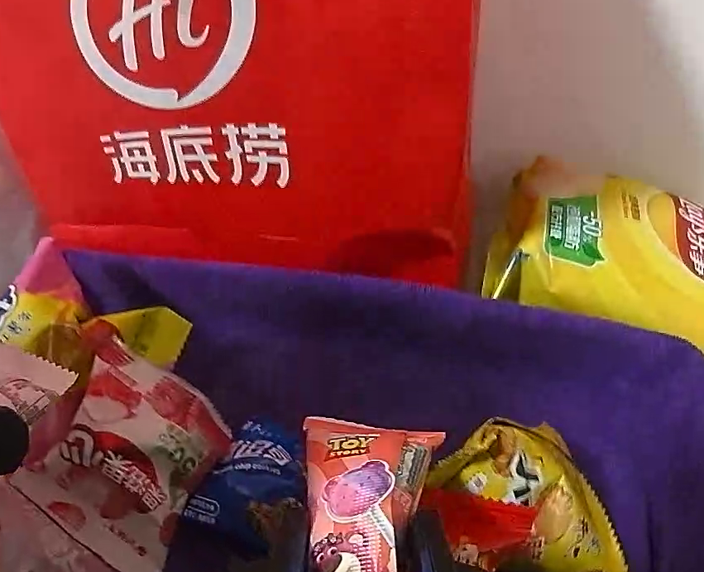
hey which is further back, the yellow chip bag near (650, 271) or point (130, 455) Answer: The yellow chip bag near (650, 271) is more distant.
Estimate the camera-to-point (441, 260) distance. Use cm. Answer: Its depth is about 20.7 cm.
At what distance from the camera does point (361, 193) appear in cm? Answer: About 19.2 cm from the camera.
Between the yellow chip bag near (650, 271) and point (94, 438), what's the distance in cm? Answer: Roughly 23.6 cm.
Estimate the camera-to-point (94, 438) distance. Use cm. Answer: Approximately 15.3 cm.
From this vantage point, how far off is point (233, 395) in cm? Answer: It's 20.8 cm away.
